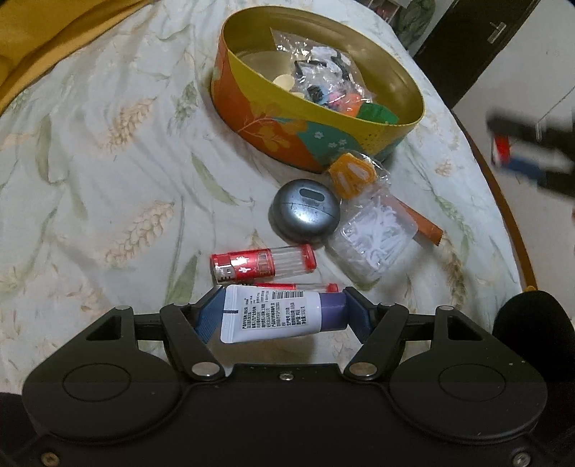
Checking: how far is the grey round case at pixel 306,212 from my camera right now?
Approximately 24.0 cm.
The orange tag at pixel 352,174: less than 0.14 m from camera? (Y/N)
N.
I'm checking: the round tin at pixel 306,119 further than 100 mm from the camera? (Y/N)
Y.
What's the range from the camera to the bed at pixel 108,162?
Approximately 20.6 cm.
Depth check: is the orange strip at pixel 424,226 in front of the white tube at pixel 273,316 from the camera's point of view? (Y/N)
N.
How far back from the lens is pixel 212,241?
Approximately 21.9 cm.
